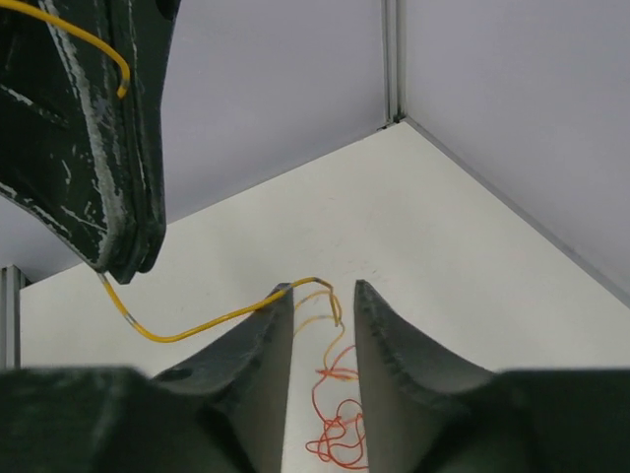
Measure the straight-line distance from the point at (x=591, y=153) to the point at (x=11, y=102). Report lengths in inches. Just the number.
21.3

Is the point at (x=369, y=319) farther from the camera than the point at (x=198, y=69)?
no

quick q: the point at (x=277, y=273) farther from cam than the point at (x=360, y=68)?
no

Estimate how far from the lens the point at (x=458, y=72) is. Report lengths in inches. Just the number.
24.5

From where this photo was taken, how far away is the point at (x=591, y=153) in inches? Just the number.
18.8

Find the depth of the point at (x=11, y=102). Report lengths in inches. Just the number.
5.1

